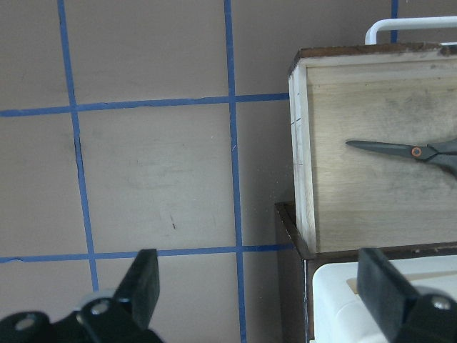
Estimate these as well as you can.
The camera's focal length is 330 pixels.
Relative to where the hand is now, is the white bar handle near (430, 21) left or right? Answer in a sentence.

The lateral correction needed for the white bar handle near (430, 21) is to the right.

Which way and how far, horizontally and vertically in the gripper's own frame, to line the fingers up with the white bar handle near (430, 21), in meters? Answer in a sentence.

To center the white bar handle near (430, 21) on the tool axis, the gripper moves 0.193 m right and 0.153 m up.

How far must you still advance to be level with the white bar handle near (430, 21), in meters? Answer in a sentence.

The remaining forward travel before the fingers are even with the white bar handle near (430, 21) is 0.235 m.

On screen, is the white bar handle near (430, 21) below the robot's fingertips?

No.

